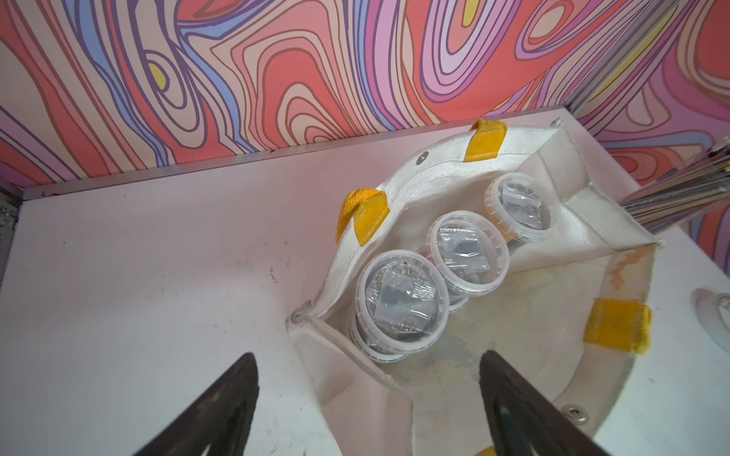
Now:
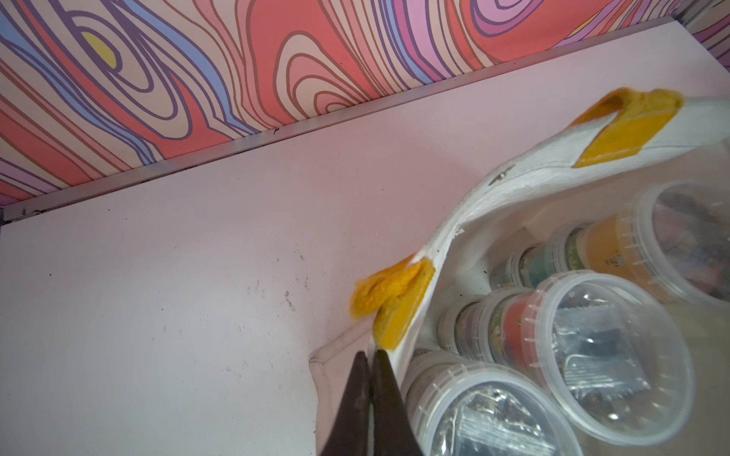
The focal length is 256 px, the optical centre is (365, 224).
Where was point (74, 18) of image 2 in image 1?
[147, 54]
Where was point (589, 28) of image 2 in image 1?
[507, 106]
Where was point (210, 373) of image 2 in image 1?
[199, 328]
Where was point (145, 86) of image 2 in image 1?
[180, 104]
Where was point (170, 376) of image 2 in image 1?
[164, 329]
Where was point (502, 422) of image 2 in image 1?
[407, 278]
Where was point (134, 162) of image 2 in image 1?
[151, 163]
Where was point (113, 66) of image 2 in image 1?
[162, 88]
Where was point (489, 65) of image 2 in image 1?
[438, 123]
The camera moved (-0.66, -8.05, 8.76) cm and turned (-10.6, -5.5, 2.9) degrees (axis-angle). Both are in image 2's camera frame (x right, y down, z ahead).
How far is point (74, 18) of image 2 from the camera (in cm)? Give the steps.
Same point in image 1: (147, 54)
Lens distortion: small, but non-square pixels can throw off triangulation
Depth by eye ≈ 22.3 cm
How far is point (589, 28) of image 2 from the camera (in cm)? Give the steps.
Same point in image 1: (507, 106)
Lens distortion: small, but non-square pixels can throw off triangulation
Depth by eye ≈ 47.1 cm
